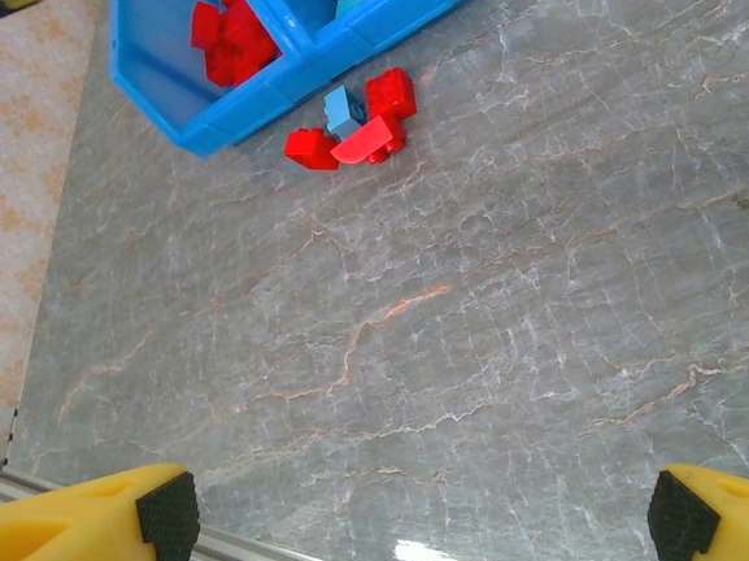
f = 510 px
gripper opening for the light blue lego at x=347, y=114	32 mm.
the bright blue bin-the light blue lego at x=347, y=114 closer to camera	The light blue lego.
